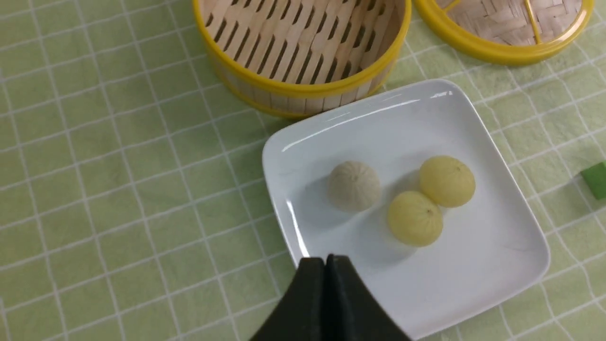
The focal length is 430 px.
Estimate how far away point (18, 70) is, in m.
0.48
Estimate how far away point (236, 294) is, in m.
0.42
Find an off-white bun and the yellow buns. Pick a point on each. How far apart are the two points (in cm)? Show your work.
Off-white bun: pixel (354, 185), depth: about 40.9 cm
Yellow buns: pixel (414, 219), depth: about 40.6 cm
Gap in the image plane: about 6.5 cm
Depth gap = 40.9 - 40.6 = 0.3 cm
Distance = sqrt(gap in the image plane^2 + depth gap^2) = sqrt(6.5^2 + 0.3^2) = 6.5 cm
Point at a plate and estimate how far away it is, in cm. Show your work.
Pixel: (492, 255)
Opposite edges: (293, 260), (506, 165)
Size in the image = sqrt((506 - 293)^2 + (260 - 165)^2) = 233 px
Actual size: about 24.8 cm
Depth = focal length * actual size / size in the image = 430 * 24.8 / 233 = 45.8 cm
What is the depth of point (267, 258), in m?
0.43
